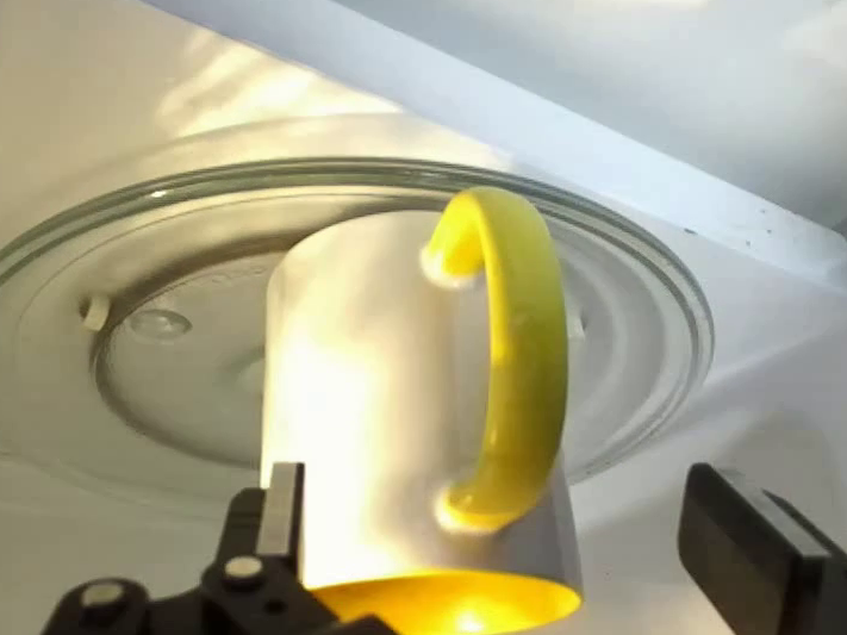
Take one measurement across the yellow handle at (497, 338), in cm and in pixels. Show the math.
Real size ~ 7.2 cm
Edge pixels: (490, 188), (507, 523)
Size in pixels = sqrt((507 - 490)**2 + (523 - 188)**2) = 335 px
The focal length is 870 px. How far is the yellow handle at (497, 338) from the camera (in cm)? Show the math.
Depth = focal length * real size / size in pixels = 870 * 7.2 / 335 = 18.7 cm
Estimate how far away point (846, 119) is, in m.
0.269
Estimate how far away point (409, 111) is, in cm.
20.4
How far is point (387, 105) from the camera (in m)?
0.202
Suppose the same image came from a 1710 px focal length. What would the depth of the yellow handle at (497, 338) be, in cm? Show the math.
Depth = focal length * real size / size in pixels = 1710 * 7.2 / 335 = 36.8 cm
